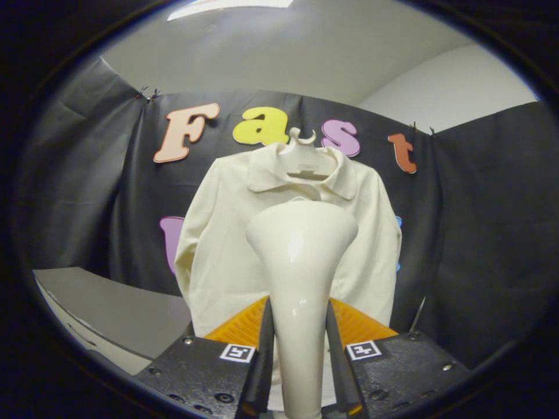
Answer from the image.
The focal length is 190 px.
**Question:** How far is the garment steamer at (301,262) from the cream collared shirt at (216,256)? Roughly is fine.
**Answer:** approx. 22 cm

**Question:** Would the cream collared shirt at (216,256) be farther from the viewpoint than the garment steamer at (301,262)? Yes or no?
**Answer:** yes

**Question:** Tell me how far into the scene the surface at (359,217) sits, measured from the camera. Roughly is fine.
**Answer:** approx. 36 cm

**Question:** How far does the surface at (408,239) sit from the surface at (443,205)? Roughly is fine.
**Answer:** approx. 37 cm

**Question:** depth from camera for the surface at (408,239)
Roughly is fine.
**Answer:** approx. 71 cm

